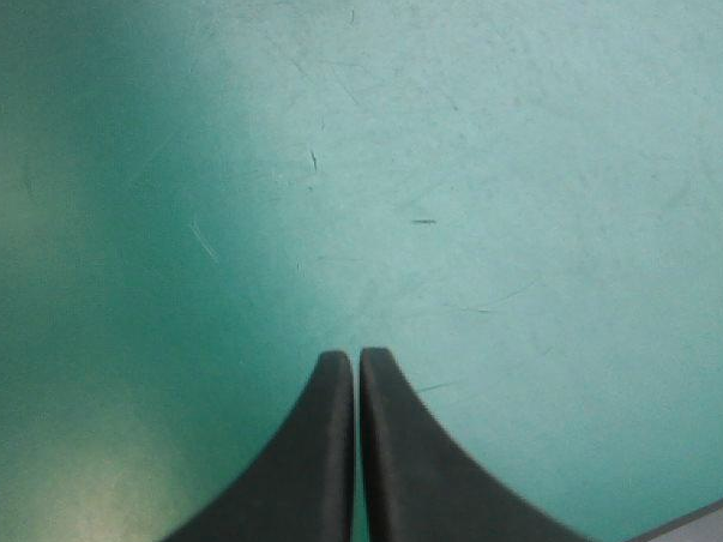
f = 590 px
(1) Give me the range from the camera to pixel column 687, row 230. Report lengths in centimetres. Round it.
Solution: Roughly 22 centimetres
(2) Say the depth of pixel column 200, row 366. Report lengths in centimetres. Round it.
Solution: Roughly 21 centimetres
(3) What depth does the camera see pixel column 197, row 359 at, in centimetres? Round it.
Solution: Roughly 21 centimetres
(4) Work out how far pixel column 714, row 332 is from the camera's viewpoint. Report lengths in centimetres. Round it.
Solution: Roughly 22 centimetres
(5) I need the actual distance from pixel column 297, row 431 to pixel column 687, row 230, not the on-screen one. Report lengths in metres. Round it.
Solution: Roughly 0.19 metres
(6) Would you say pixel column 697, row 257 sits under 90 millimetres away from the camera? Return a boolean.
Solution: False
